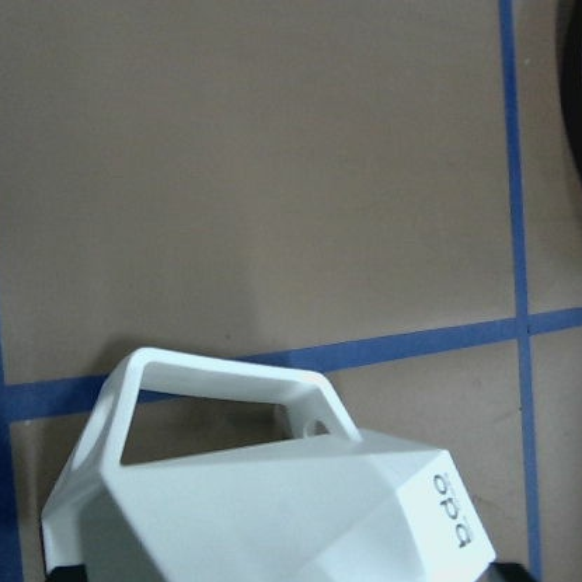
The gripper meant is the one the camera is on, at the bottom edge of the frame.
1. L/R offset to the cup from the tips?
0.007 metres left
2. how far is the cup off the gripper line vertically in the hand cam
0.015 metres up
